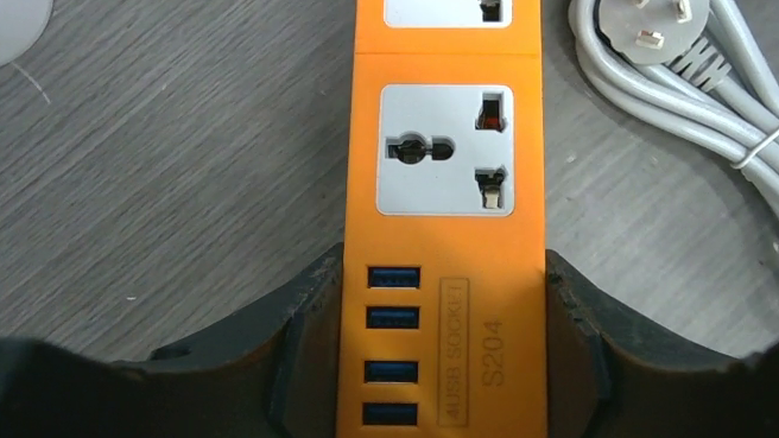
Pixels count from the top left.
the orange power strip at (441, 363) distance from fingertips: 4.0 centimeters.
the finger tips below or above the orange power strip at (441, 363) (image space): Above.
